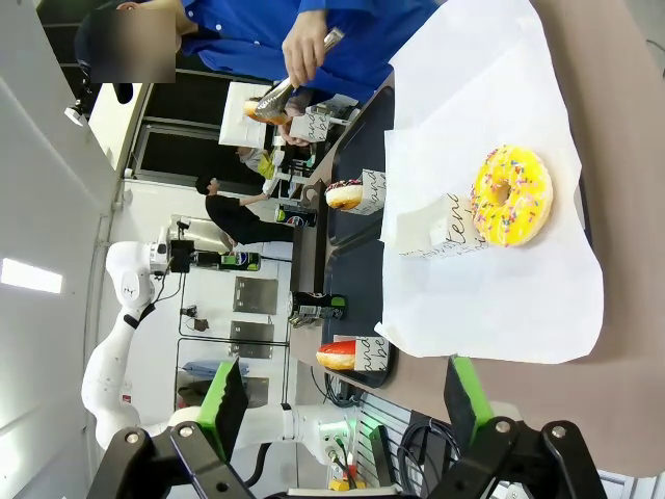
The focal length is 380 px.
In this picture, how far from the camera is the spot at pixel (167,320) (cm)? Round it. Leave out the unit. 323
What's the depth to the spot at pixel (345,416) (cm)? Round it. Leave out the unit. 102
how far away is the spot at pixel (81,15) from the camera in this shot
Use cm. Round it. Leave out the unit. 203
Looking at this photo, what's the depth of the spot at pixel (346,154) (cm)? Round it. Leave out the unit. 78
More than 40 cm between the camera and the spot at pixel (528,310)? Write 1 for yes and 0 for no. 0
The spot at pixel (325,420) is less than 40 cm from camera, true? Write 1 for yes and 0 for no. 0
